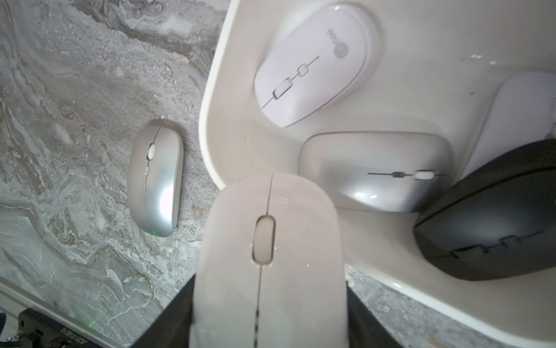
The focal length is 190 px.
Q: how far between the glossy white mouse seen at 269,295 and the pale grey mouse seen at 155,168
Reply in plain English.
A: Roughly 17.0 centimeters in a straight line.
Q: To grasp the pale grey mouse seen at 155,168, what opening width is needed? Reply in plain English.
A: The pale grey mouse seen at 155,168: about 5.7 centimeters.
Q: Whats the length of the pale grey mouse seen at 155,168
Reply in plain English.
A: close to 10.6 centimeters
Q: Tell me the distance from the camera to the black mouse seen at 485,231. Reply in plain English.
A: I'd estimate 11.7 centimeters.
